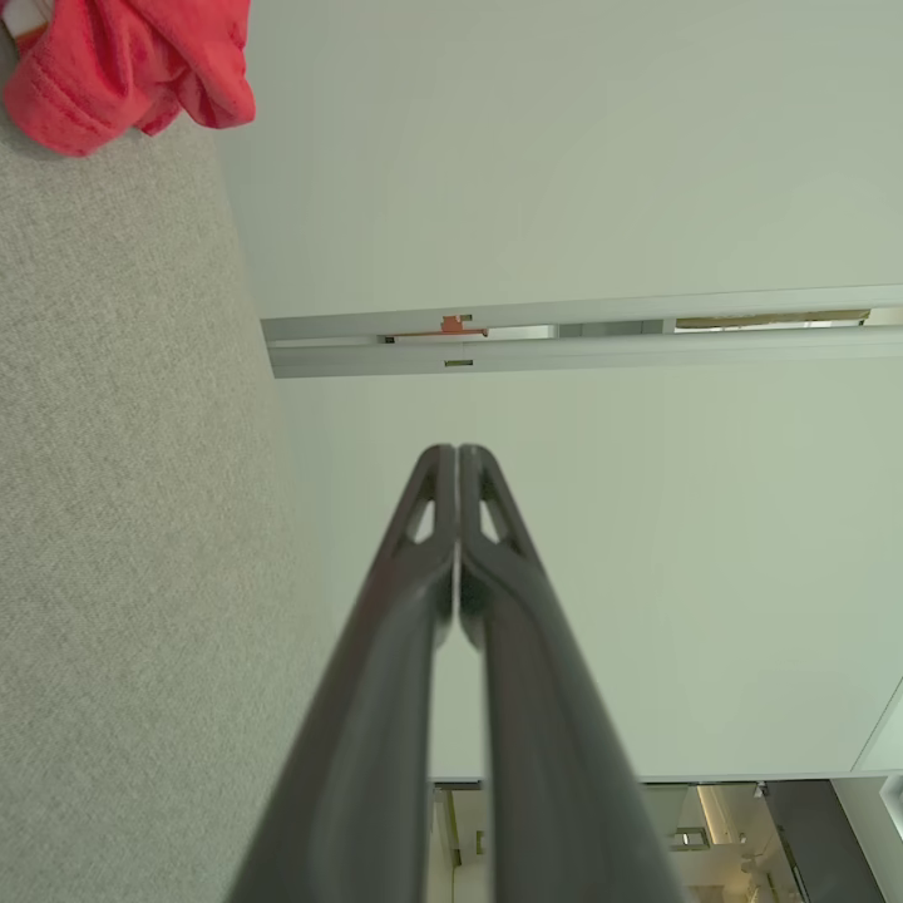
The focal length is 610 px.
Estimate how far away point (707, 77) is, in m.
0.60
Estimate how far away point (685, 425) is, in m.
0.81
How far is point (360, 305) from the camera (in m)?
0.74
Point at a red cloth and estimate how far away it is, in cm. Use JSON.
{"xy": [132, 60], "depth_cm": 19.3}
